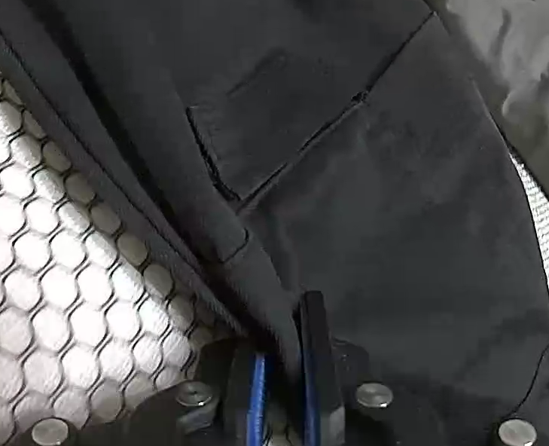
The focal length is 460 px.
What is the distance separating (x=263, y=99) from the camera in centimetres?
16.9

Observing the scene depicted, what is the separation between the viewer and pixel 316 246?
6.39 inches

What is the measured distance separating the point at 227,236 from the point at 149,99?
42 millimetres

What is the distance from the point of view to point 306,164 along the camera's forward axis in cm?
17.0

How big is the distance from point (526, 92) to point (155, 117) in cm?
50.5

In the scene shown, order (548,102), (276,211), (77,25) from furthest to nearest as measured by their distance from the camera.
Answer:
1. (548,102)
2. (276,211)
3. (77,25)

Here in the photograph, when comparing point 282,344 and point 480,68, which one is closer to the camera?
point 282,344

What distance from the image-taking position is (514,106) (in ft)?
1.62

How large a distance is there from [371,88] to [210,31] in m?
0.08

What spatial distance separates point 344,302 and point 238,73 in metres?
0.09

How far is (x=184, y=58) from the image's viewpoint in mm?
150

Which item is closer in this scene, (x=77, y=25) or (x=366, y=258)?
(x=77, y=25)

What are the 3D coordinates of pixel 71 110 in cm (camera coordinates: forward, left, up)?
(10.8, 5.2, 2.8)

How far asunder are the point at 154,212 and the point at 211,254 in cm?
1.8

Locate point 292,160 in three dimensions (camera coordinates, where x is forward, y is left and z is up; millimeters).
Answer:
(168, -6, 23)

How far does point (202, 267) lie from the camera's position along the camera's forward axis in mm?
119

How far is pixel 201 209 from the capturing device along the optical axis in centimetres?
12.0

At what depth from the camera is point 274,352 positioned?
0.12 m

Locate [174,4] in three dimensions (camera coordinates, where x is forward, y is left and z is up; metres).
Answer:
(0.150, 0.036, 0.077)

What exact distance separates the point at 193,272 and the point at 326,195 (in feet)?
0.23

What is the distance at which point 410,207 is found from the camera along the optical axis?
192mm

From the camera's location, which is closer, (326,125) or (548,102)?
(326,125)

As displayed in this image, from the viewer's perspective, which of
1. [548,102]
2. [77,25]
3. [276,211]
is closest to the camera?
[77,25]
